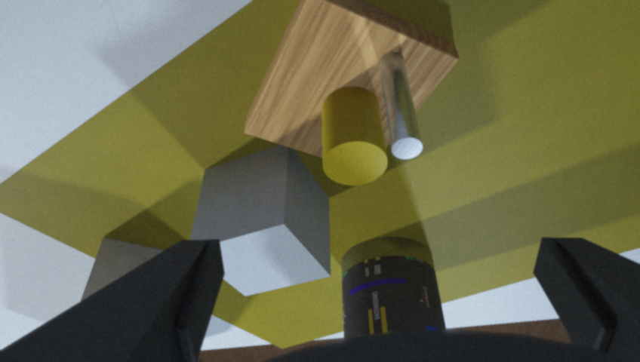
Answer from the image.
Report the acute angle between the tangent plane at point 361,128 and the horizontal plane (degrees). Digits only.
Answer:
90
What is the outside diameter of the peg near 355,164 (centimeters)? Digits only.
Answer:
2.7
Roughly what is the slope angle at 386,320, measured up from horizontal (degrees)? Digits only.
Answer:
90
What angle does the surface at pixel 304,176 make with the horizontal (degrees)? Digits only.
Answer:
90
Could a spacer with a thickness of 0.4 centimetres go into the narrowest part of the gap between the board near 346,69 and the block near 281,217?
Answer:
Yes.
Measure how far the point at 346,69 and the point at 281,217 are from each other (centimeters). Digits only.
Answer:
7.3
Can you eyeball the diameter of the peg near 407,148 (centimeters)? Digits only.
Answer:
1.1
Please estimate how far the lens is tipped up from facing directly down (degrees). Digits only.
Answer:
49
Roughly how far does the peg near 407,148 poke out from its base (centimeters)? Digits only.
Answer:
5.0
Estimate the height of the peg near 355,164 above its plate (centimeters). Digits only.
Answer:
3.4
